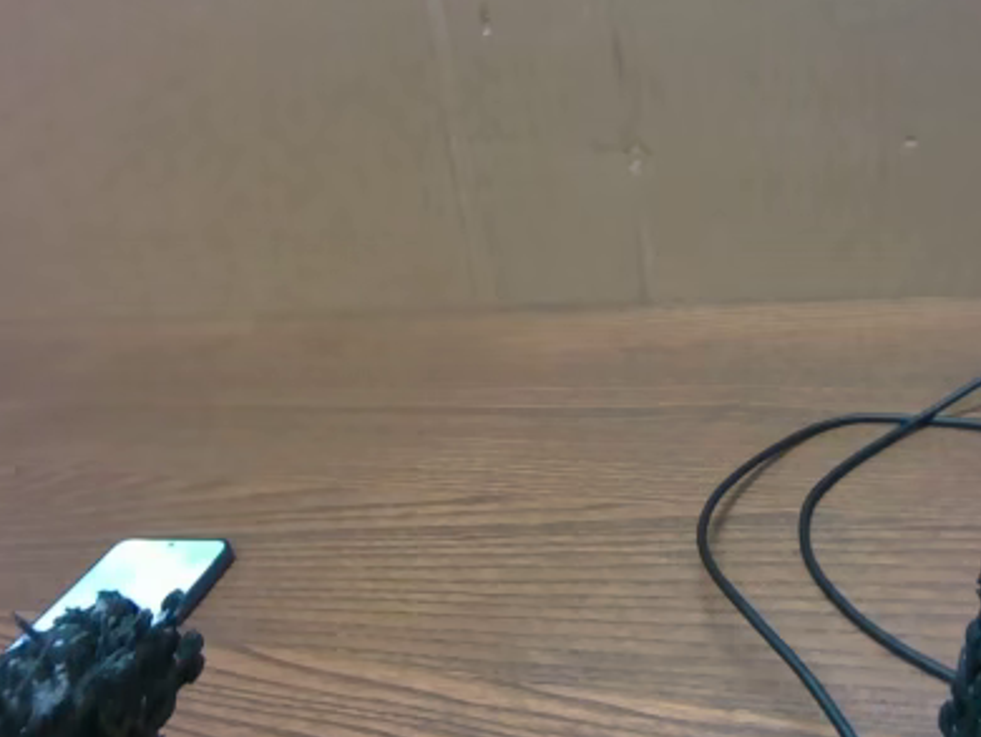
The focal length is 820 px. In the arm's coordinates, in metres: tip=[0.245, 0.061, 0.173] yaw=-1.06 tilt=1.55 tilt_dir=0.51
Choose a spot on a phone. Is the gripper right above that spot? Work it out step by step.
Phone: pixel (144, 569)
Where the gripper would land: below the image
Offset right in the image ≈ -0.253 m
Offset up in the image ≈ 0.256 m
Image right, in the arm's axes = (cos(yaw), sin(yaw)) = (cos(-1.06), sin(-1.06)) = (0.489, -0.872)
Image up, in the arm's axes = (-sin(yaw), cos(yaw)) = (0.872, 0.489)
Move = offset right * image right + offset up * image up = -0.253 * (0.489, -0.872) + 0.256 * (0.872, 0.489) = (0.100, 0.346) m
Target = tip + move = (0.245, 0.061) + (0.100, 0.346) = (0.345, 0.407) m
Length of the move = sqrt(0.100^2 + 0.346^2) = 0.360 m
Lined up (within 0.02 m)? 0.360 >= 0.02, so no
